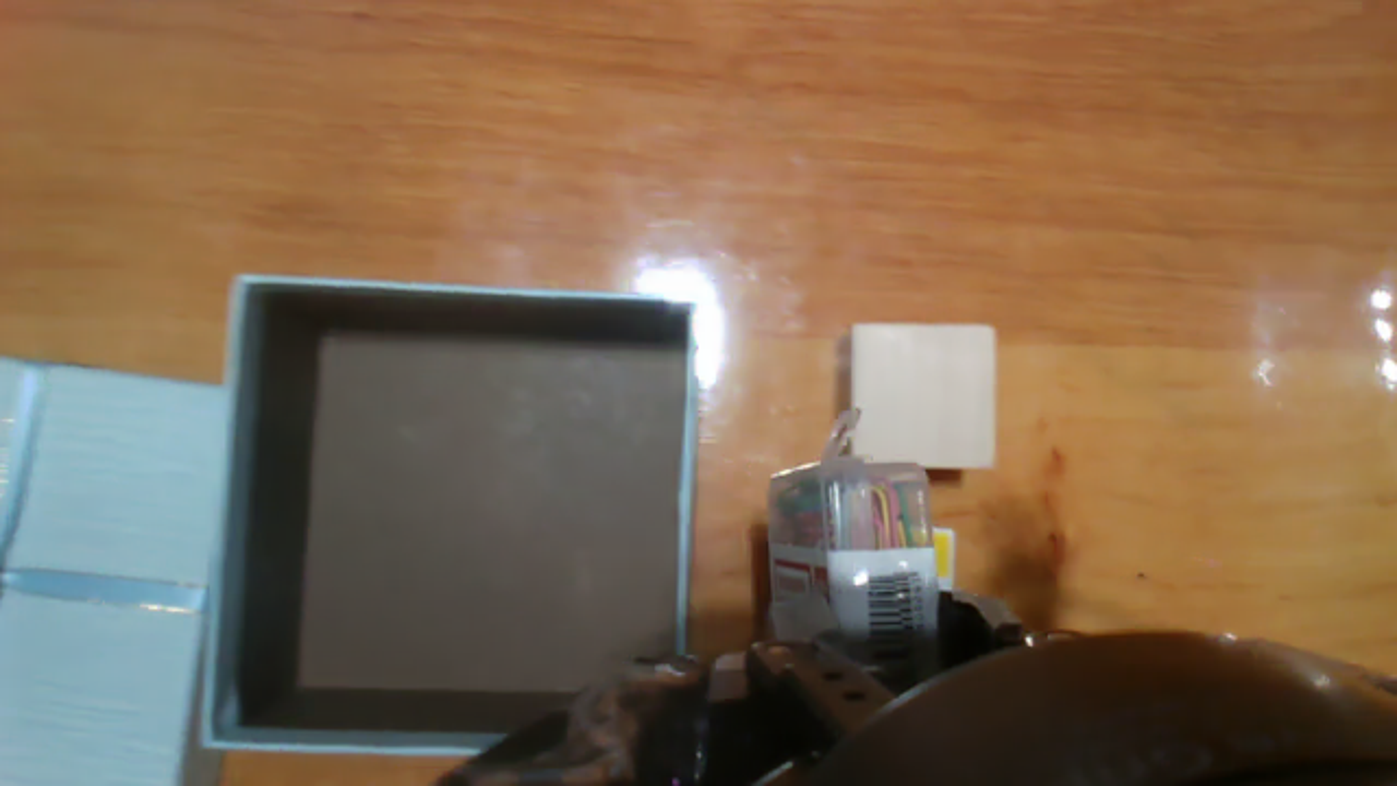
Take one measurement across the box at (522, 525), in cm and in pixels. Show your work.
Real size: about 15.9 cm
Endpoints: (224, 511), (687, 534)
Size in the image = sqrt((687 - 224)^2 + (534 - 511)^2) = 464 px
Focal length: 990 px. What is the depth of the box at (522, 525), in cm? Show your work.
Depth = focal length * real size / size in the image = 990 * 15.9 / 464 = 33.9 cm
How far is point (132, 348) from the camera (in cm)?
38.0
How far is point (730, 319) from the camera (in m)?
0.387
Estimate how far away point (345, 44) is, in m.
0.389
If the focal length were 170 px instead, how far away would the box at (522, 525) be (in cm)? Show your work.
Depth = focal length * real size / size in the image = 170 * 15.9 / 464 = 5.8 cm
